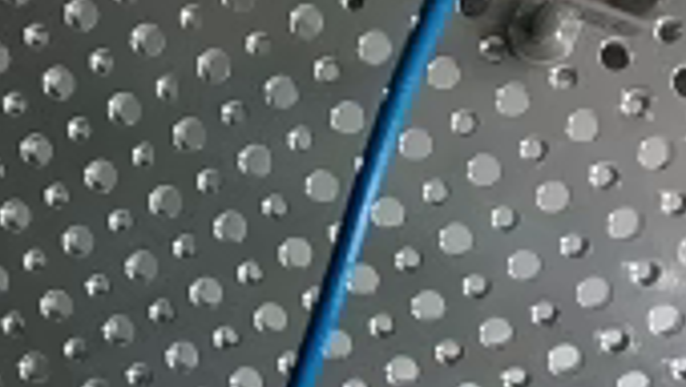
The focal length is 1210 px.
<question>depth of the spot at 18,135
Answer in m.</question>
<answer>0.347</answer>
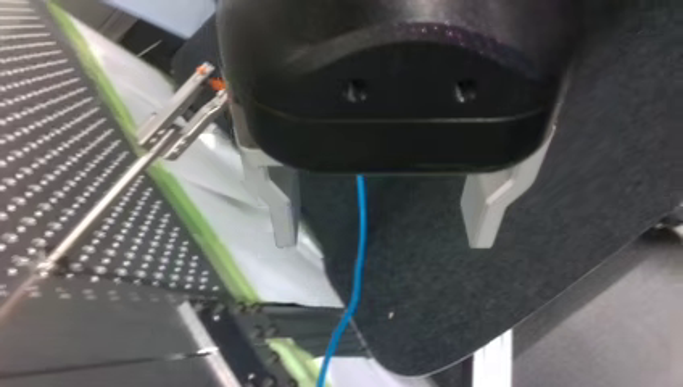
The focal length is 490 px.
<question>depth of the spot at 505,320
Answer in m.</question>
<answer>0.716</answer>
